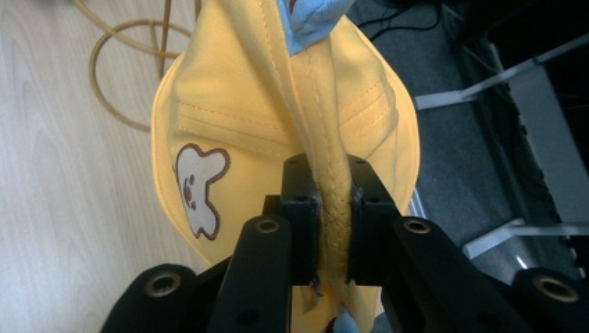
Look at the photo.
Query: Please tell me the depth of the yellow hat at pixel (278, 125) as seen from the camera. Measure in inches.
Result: 4.8in.
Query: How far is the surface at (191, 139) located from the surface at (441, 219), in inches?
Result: 58.4in.
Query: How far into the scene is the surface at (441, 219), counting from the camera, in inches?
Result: 55.2in.
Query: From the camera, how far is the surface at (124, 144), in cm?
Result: 36.4cm.
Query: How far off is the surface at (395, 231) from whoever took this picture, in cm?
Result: 7.1cm.
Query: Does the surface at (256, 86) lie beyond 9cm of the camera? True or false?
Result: True.
